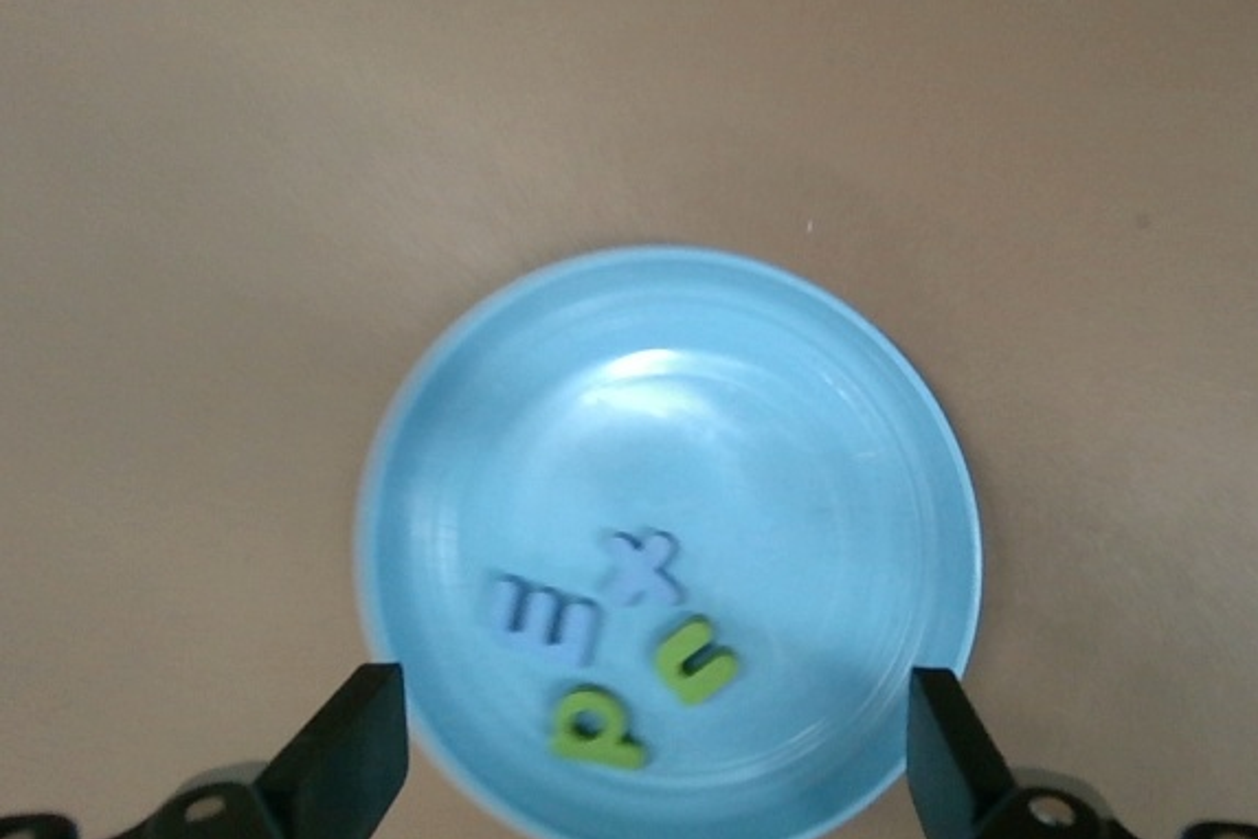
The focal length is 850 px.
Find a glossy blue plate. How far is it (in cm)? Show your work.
Position in the image: (670, 537)
Edge pixels: (507, 820), (823, 293)
Span in pixels = √((823 − 507)² + (820 − 293)²) = 614 px
Real span ≈ 19.8 cm
Distance = focal length × real span / span in pixels = 850 × 19.8 / 614 = 27.4 cm
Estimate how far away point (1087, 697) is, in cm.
28.6
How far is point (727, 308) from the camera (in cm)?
27.6
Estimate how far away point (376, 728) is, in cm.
13.8
